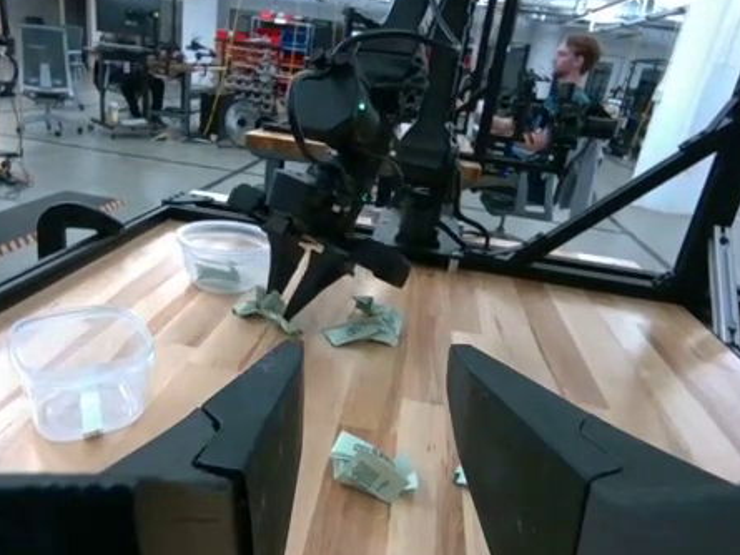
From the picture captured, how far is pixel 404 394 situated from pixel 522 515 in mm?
382

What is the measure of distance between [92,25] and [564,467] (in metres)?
5.319

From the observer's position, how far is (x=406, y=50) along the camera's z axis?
0.518 m

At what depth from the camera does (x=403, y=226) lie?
76.6 cm

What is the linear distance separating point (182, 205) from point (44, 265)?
27.9 cm

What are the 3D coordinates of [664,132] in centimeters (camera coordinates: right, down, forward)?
(211.3, -104.9, 399.9)

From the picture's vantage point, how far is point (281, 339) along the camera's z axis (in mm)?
504

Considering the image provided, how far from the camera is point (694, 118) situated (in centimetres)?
387.2

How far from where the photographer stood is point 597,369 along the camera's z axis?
0.545 meters

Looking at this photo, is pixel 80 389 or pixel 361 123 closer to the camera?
pixel 80 389

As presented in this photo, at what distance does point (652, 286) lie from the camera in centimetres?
75.6

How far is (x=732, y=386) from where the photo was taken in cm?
55.5

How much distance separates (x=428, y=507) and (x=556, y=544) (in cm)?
29.5

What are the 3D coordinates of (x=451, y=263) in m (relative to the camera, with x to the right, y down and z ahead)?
(0.111, -0.020, 0.757)

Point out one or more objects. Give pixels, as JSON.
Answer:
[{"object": "person", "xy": [572, 75]}]

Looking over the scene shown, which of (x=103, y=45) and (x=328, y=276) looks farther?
(x=103, y=45)

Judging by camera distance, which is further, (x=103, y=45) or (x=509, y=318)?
(x=103, y=45)

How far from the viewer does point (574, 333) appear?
2.029 feet
